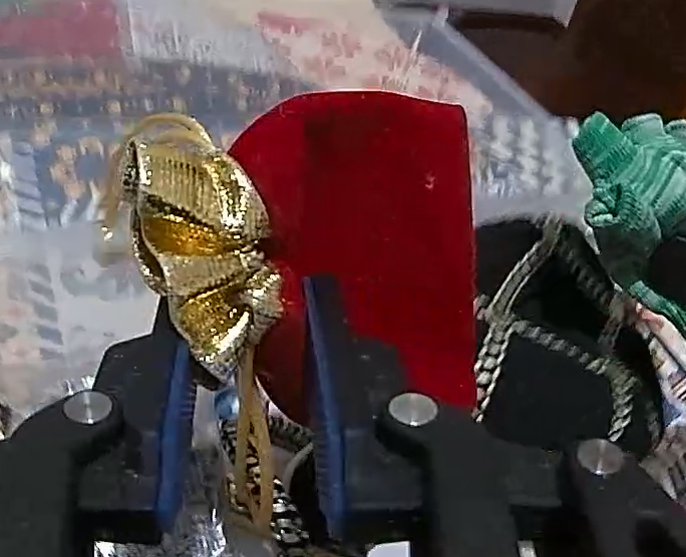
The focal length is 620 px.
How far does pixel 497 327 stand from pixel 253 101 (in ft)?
0.698

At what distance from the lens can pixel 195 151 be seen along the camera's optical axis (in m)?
0.105

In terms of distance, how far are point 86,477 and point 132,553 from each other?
7.9 centimetres

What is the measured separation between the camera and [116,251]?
14.0 centimetres

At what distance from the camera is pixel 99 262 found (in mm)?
141

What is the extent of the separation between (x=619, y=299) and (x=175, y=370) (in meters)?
0.188

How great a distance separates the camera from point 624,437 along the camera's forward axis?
17.1 centimetres

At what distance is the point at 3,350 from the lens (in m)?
0.155

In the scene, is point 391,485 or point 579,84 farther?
point 579,84

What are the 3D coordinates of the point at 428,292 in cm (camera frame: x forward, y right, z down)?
(14.2, 2.0, 0.3)

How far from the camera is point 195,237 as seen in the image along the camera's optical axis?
10.3 cm

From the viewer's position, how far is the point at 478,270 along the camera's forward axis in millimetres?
194

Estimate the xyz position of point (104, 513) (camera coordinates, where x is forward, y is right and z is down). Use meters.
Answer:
(0.068, -0.027, 0.030)

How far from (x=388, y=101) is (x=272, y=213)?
0.123ft

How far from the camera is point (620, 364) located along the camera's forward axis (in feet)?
0.637

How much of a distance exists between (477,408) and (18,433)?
0.124m

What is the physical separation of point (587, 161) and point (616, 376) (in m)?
0.070

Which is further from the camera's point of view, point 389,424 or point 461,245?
point 461,245

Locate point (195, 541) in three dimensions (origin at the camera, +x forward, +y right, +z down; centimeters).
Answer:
(14.3, -3.4, 6.8)

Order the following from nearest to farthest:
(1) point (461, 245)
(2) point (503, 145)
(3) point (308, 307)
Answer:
(3) point (308, 307) → (1) point (461, 245) → (2) point (503, 145)

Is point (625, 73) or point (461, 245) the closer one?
point (461, 245)

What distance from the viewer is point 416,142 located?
0.137 metres

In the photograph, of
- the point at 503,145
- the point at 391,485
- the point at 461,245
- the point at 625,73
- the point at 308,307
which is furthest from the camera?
the point at 625,73
